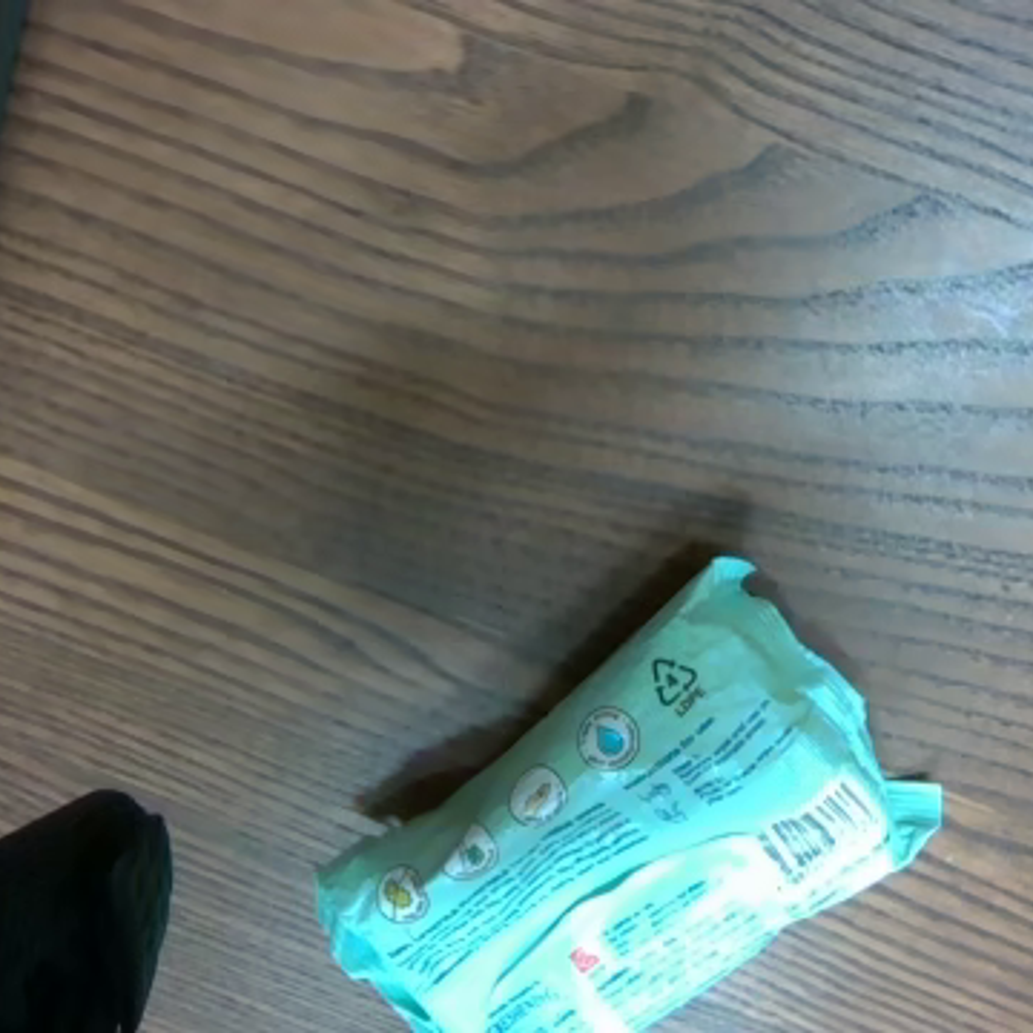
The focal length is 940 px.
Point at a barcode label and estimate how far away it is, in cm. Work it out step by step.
Position in the image: (813, 842)
Edges: (778, 866), (871, 804)
Size in pixels = √((871 − 778)² + (866 − 804)²) = 112 px
Physical size ≈ 2.4 cm
Distance = focal length × physical size / size in pixels = 940 × 2.4 / 112 = 20.1 cm
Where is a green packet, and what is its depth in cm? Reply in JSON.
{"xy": [687, 813], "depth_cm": 19.4}
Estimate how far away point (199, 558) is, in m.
0.220
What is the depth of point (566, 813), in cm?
19.1
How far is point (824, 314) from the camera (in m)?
0.195
